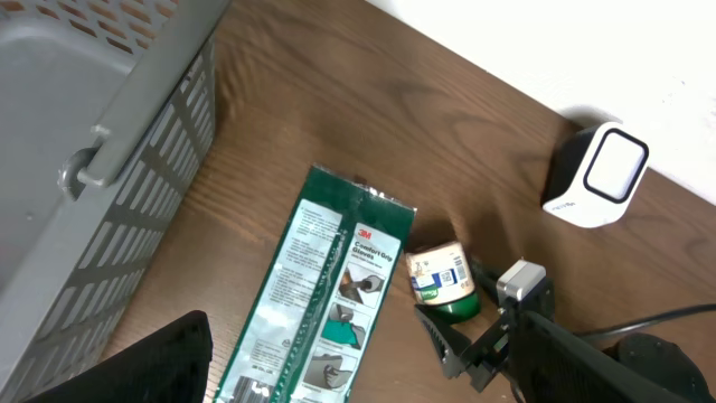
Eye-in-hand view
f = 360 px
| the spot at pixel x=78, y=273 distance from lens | 7.3 in |
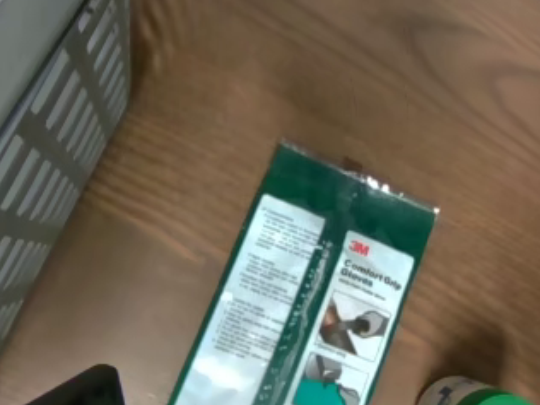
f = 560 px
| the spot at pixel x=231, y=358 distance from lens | 15.9 in |
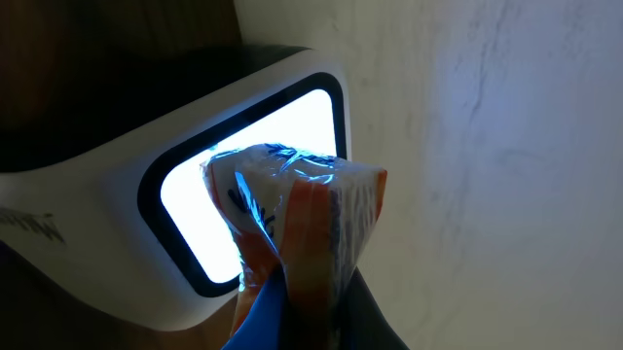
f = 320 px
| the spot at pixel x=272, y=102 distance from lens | 4.1 in |
